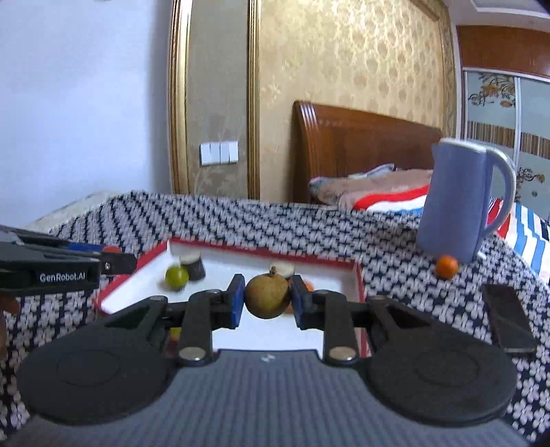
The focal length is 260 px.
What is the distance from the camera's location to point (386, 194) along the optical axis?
3.766 ft

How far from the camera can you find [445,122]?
2059 mm

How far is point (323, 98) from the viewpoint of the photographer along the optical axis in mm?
1335

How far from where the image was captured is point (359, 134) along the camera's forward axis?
1.43 m

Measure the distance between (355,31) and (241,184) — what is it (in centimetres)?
128.4

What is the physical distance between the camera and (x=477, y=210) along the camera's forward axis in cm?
36.9

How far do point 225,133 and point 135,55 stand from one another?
576 millimetres

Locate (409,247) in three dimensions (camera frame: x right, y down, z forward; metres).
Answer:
(0.292, 0.061, 0.469)

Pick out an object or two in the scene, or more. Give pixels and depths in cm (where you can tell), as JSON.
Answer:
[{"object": "dark phone", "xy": [509, 316]}, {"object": "brown round fruit", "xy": [267, 296], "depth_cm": 12.2}]

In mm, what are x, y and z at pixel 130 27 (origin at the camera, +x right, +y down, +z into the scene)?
(-614, -853, 781)

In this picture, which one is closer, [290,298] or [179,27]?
[290,298]

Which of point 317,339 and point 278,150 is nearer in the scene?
point 317,339

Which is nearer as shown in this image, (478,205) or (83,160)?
(478,205)

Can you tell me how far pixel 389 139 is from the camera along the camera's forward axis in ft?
5.17

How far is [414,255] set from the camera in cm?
44.1

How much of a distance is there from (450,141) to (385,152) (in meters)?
1.29

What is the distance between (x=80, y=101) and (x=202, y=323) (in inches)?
46.35

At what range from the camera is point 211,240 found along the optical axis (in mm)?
505
